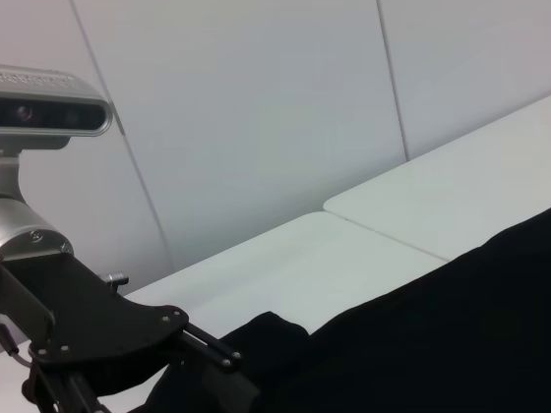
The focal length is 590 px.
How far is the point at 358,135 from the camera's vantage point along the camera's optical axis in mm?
916

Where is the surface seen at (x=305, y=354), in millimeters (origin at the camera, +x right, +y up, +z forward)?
(27, -133, 532)

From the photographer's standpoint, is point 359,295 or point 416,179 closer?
point 359,295

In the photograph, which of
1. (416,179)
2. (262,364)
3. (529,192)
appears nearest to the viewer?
(262,364)

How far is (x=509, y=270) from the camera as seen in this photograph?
564mm

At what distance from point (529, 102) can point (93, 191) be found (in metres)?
0.728

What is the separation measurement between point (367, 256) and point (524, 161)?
283 mm

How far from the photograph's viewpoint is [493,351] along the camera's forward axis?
465 mm

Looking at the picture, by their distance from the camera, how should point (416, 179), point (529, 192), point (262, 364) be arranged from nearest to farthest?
1. point (262, 364)
2. point (529, 192)
3. point (416, 179)

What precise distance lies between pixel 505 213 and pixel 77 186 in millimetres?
534

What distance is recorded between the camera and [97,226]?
0.813 m

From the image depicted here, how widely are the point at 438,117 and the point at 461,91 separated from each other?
5.6 centimetres

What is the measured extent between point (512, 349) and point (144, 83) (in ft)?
1.797

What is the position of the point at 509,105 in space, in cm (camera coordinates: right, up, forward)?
(39.4, 17.0, 100.9)

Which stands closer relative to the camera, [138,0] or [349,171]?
[138,0]

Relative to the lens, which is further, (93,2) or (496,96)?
(496,96)

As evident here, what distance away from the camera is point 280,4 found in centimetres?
81.5

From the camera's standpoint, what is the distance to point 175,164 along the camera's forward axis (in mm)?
825

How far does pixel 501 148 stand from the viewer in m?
0.867

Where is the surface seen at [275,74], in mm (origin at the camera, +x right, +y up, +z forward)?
(1, 186, 841)

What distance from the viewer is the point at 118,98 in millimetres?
775

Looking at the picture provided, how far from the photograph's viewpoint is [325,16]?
0.843 meters

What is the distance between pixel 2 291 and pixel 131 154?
449 mm
